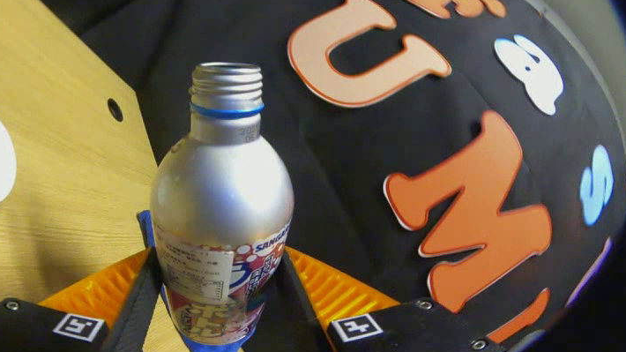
**Question:** Compute the depth of the spot at pixel (165, 209) in camera coordinates.
(a) 0.09 m
(b) 0.04 m
(c) 0.02 m
**Answer:** (a)

**Question:** Need to know the nearer one: the spot at pixel (325, 34) or the spot at pixel (9, 205).
(a) the spot at pixel (325, 34)
(b) the spot at pixel (9, 205)
**Answer:** (b)

**Question:** The spot at pixel (82, 133) and the spot at pixel (334, 274): which is further from the camera?
(a) the spot at pixel (334, 274)
(b) the spot at pixel (82, 133)
**Answer:** (b)

**Question:** which one closer to camera, the spot at pixel (108, 131) or the spot at pixel (250, 275)?
(a) the spot at pixel (108, 131)
(b) the spot at pixel (250, 275)
**Answer:** (b)

**Question:** I need the actual distance from the spot at pixel (334, 274) to the spot at pixel (82, 133), not the on-screen one.
(a) 0.65 m
(b) 0.40 m
**Answer:** (b)

